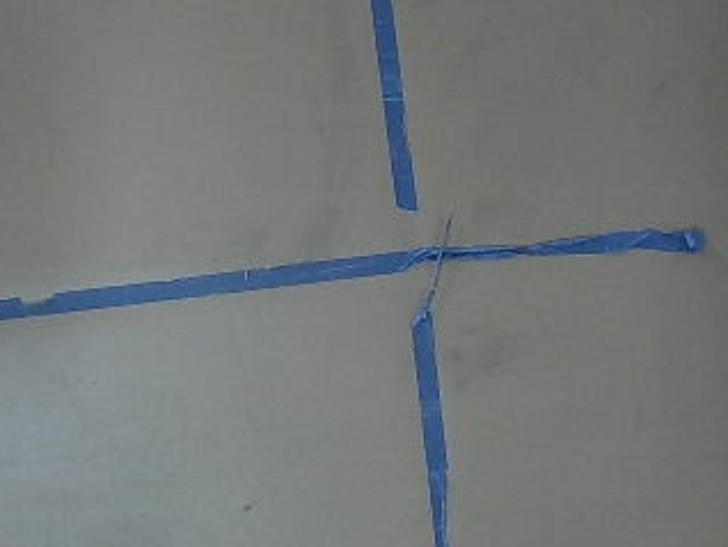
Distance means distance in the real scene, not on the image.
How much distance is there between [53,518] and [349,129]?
237mm

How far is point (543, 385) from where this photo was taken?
1.680 ft

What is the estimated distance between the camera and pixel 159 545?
521mm

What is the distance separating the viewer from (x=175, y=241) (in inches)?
20.01

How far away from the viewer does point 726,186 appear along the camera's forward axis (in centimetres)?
50.3

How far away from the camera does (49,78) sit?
0.50 metres

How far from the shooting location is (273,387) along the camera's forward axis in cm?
51.4

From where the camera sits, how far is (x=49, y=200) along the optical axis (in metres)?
0.51

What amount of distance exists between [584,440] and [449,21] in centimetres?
20.9

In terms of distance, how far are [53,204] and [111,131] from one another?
45mm

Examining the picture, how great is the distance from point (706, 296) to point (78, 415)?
1.002ft

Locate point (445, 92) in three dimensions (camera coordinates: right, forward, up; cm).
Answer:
(3.8, 50.1, 8.6)

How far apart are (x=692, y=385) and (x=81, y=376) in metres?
0.29

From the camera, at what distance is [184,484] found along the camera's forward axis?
518 millimetres

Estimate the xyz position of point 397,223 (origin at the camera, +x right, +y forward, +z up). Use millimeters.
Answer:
(16, 506, 24)

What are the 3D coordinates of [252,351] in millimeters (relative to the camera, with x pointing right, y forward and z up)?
(-53, 512, -37)

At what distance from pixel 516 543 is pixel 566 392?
0.08 meters

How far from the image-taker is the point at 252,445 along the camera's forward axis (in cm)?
51.6
